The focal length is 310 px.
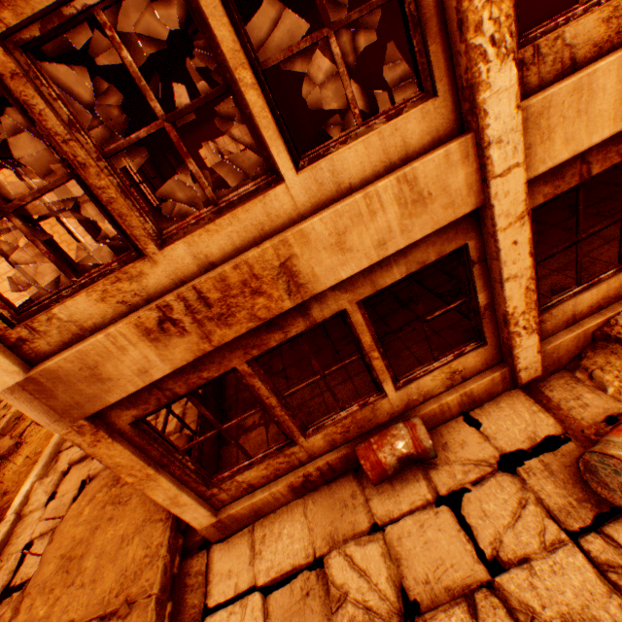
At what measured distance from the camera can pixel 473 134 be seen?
9.04 ft

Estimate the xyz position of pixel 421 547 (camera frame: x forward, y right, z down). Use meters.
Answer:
(3.45, 1.22, 2.62)

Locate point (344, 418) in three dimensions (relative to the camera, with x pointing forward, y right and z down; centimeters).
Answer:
(422, 46, 146)

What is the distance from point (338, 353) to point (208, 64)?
7.52 metres

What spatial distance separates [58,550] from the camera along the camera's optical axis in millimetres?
4984

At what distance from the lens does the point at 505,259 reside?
3.34 metres

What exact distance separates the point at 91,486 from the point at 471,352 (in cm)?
707

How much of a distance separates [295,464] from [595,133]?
5.07 metres

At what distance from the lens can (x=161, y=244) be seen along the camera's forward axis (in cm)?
277

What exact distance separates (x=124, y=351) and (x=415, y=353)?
417cm

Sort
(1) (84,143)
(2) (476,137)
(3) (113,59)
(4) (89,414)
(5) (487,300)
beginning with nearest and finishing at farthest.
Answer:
(1) (84,143)
(2) (476,137)
(4) (89,414)
(5) (487,300)
(3) (113,59)

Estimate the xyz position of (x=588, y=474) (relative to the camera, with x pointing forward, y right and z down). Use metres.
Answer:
(3.04, 2.71, 1.60)

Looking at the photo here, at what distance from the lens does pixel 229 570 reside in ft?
13.6

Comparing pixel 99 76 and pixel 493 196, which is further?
pixel 99 76

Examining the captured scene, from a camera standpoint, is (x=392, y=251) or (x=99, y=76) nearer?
(x=392, y=251)

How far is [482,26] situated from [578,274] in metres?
3.26

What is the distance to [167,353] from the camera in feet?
10.1

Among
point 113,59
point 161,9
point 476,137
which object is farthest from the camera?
point 113,59

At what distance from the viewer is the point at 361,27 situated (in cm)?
842

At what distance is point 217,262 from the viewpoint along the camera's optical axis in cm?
290

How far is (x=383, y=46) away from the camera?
872cm

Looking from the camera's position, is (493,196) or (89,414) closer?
(493,196)

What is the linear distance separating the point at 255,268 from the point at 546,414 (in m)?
4.05
